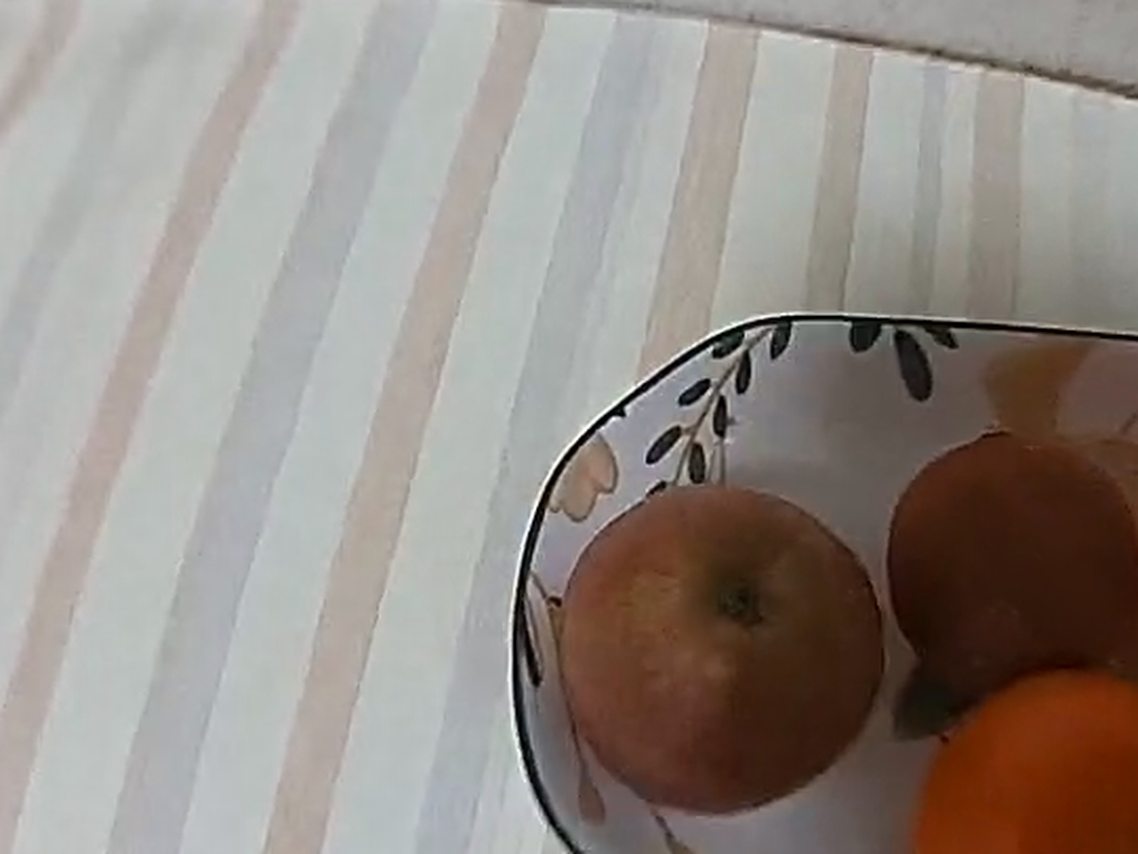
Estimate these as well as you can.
Prompt: Turned a quarter turn counterclockwise, would the smaller orange near (1069,831) sit above the reddish apple in the picture?
A: yes
B: no
Response: A: yes

Prompt: If this photo were flipped top-to-bottom, on which side would the dark brown fruit near (1017,568) appear, right or left?
A: left
B: right
Response: B: right

Prompt: Picture a shutter sliding down over the image from the top. Which gets covered first: the reddish apple or the smaller orange near (1069,831)?
A: the smaller orange
B: the reddish apple
Response: B: the reddish apple

Prompt: In a Cartesian frame with y pointing up over the image, would subtracting the y of the smaller orange near (1069,831) from the y of the dark brown fruit near (1017,568) give a positive or negative number?
A: negative
B: positive
Response: B: positive

